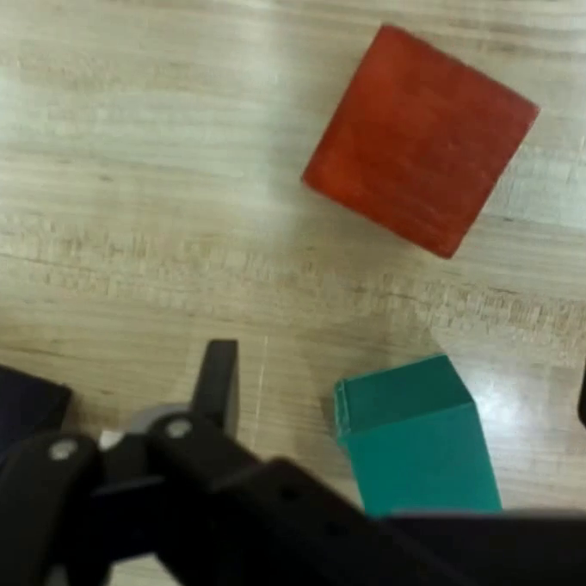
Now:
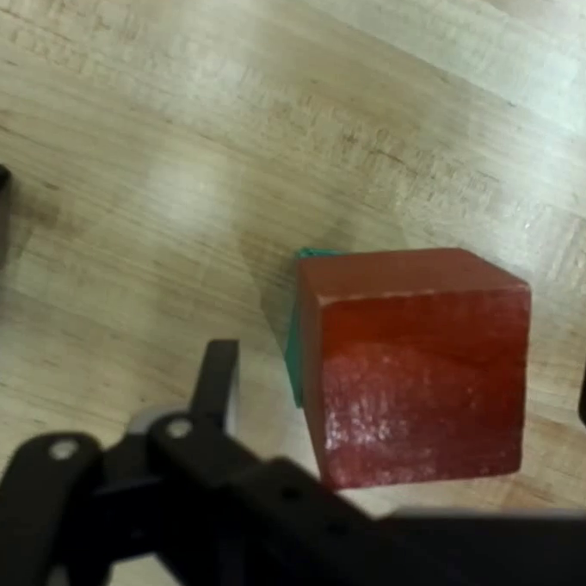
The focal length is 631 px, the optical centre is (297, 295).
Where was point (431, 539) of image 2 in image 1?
on the gripper
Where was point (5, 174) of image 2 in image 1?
[68, 393]
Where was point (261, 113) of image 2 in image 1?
[270, 287]
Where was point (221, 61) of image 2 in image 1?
[223, 253]
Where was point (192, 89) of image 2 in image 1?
[204, 283]
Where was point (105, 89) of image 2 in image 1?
[131, 302]
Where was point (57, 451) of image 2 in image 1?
on the gripper
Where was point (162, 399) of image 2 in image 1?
hidden
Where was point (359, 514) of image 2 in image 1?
on the gripper
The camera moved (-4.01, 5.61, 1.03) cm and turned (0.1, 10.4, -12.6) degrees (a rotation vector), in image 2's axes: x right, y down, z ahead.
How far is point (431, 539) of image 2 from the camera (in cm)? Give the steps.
In image 1: it moves with the camera, so can't triangulate
Estimated depth ≈ 8.9 cm
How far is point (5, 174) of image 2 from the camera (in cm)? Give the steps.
In image 1: (68, 393)
Lens distortion: small
Corrected for the turn = (68, 393) rotated by (-0.1, -10.4, 12.6) degrees = (-90, 333)
Shift in y = 333 - 174 = 159 px
Pixels from centre = 333 - 295 = 38 px
Depth = (focal length * move down - pixels from centre * move ahead) / shift = (631 * 5.61 - 38 * 1.03) / 159 = (3539.91 - 39.14) / 159 = 3500.77 / 159 = 22.0 cm
